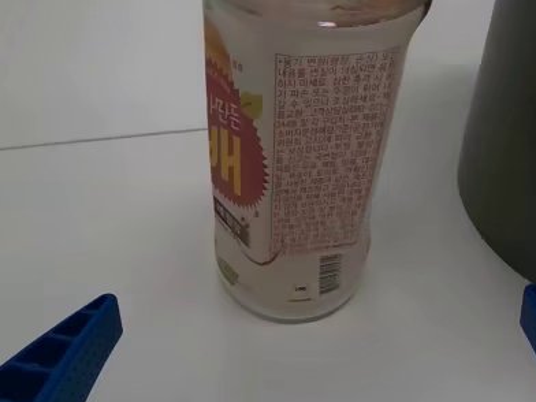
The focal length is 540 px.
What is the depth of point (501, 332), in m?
0.234
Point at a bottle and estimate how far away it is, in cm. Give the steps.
Pixel: (316, 70)
Edge pixels: (203, 18), (423, 18)
Apparent size = 423 - 203 = 220 px
Actual size ≈ 6.1 cm
Depth = focal length * actual size / apparent size = 540 * 6.1 / 220 = 15.0 cm
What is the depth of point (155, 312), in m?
0.224
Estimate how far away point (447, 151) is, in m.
0.318
